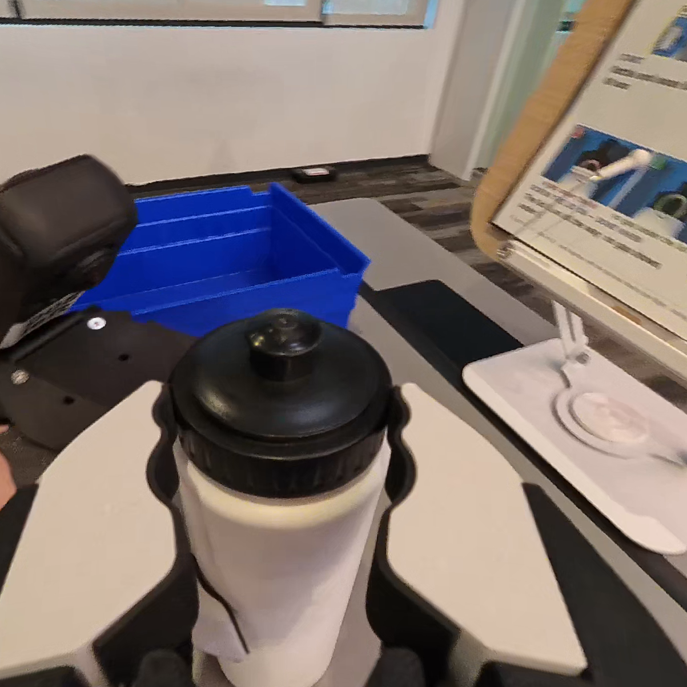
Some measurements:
Find the distance between point 81,643 and the camera. 0.053 m.
What's the distance to point 593,157 from the camera position? 0.365 m.
What's nearer the camera in this picture, point 585,248 or point 544,615? Point 544,615.
Roughly how far is point 585,248 from point 116,509 in the actual scene? 0.357 m.
